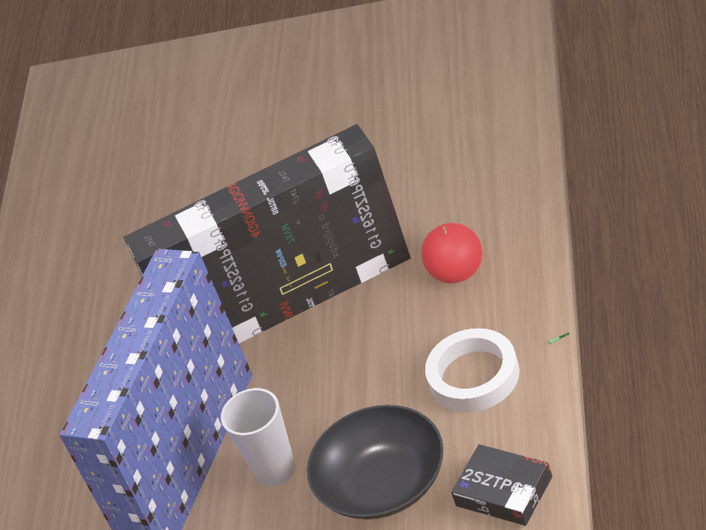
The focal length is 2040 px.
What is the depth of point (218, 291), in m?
2.401
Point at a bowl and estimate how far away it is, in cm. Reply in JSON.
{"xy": [375, 461], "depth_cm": 227.9}
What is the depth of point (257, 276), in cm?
241.1
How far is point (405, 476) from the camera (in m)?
2.253
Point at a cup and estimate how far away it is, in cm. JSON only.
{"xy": [259, 435], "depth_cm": 222.0}
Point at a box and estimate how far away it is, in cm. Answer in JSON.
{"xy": [288, 232], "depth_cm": 238.9}
